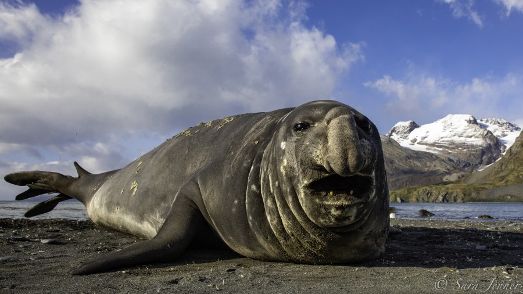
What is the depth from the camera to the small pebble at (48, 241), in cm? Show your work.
Opposite edges: (40, 241), (58, 241)
True size across the line of sight: about 28.8 cm
Size in pixels = 58 - 40 = 18 px
Focal length: about 390 px
Distance = focal length * true size / size in pixels = 390 * 28.8 / 18 = 624.0 cm
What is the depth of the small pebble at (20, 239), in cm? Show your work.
Opposite edges: (8, 239), (29, 239)
True size across the line of sight: about 35.2 cm
Size in pixels = 29 - 8 = 21 px
Distance = focal length * true size / size in pixels = 390 * 35.2 / 21 = 653.7 cm
